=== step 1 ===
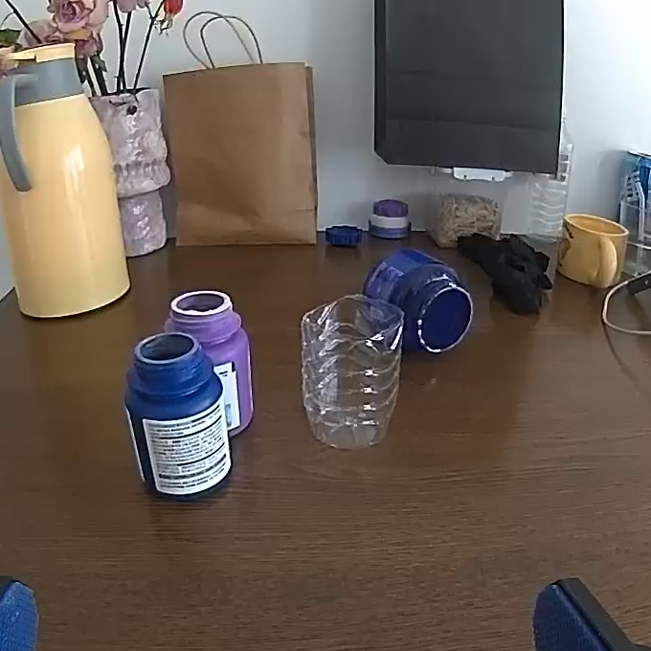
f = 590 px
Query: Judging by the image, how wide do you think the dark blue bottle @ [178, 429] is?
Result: 5.9 cm.
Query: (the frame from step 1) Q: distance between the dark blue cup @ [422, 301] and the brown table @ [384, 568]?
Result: 25.1 cm.
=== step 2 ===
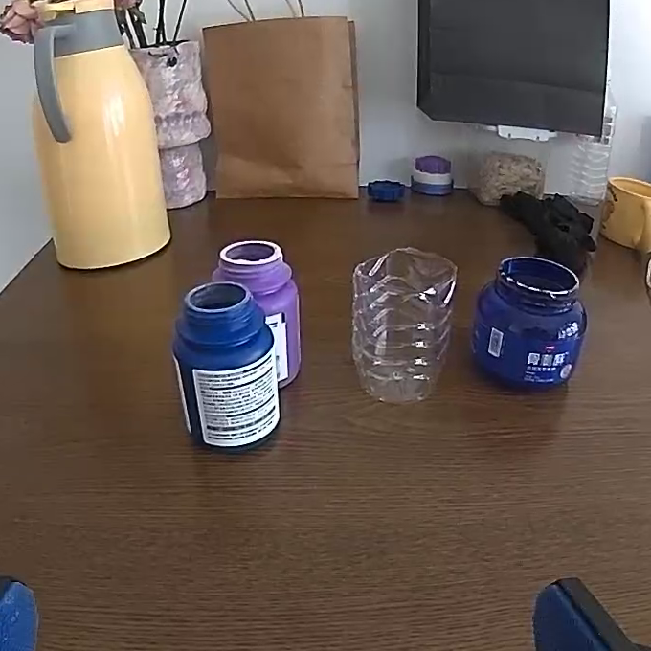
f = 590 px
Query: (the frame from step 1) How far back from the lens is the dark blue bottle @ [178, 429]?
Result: 34.7 cm.
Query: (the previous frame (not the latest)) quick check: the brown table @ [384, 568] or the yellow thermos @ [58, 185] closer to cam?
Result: The brown table.
